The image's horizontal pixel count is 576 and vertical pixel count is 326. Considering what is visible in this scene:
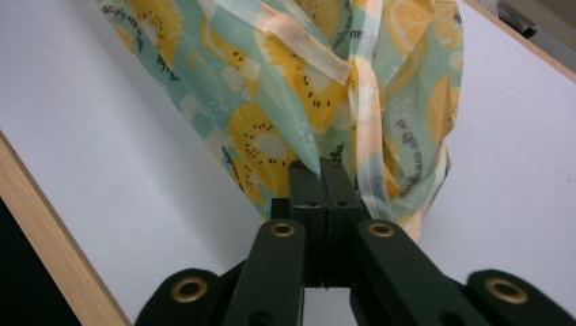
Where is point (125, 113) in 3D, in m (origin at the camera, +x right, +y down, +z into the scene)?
(-0.105, -0.032, 0.191)

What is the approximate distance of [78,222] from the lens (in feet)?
0.517

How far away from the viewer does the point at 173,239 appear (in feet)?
0.525

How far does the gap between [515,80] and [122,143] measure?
391 mm

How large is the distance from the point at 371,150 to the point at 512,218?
0.192 metres

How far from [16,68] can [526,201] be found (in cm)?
38.5

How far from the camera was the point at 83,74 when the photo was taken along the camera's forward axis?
0.651 ft

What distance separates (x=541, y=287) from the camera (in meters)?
0.205

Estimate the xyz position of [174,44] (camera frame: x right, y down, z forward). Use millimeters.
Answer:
(-53, -56, 139)

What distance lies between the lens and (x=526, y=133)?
0.285 meters

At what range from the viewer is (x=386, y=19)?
123mm

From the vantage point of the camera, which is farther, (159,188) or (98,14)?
(98,14)

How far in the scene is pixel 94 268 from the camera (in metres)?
0.150

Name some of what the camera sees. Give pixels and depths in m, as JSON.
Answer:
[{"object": "pale hem", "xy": [367, 102], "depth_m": 0.111}]

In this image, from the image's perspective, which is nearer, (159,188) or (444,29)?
(444,29)

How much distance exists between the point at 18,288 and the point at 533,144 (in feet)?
1.317

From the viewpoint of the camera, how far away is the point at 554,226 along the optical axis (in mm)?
235

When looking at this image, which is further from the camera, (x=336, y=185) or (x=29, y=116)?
(x=29, y=116)
